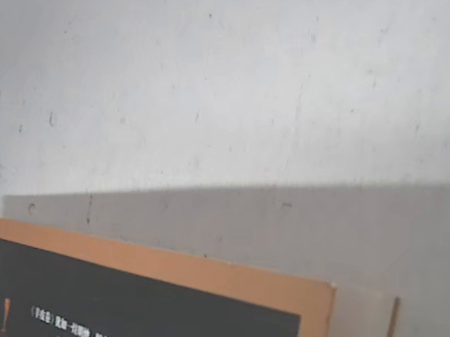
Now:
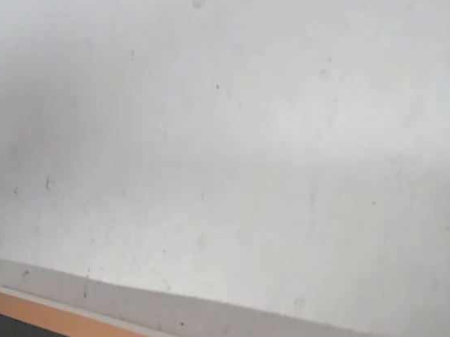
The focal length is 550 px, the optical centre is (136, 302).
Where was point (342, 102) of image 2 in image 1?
[324, 21]
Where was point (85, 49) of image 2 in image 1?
out of view
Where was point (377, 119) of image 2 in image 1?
[355, 34]
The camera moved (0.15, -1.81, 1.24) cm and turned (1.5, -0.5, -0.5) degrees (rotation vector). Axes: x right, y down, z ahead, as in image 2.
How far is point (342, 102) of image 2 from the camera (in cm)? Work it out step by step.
In image 1: (324, 21)
Lens distortion: small, but non-square pixels can throw off triangulation
Depth by eye ≈ 12.1 cm
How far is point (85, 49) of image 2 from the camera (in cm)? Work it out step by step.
In image 1: out of view, so can't triangulate
Depth by eye ≈ 17.2 cm
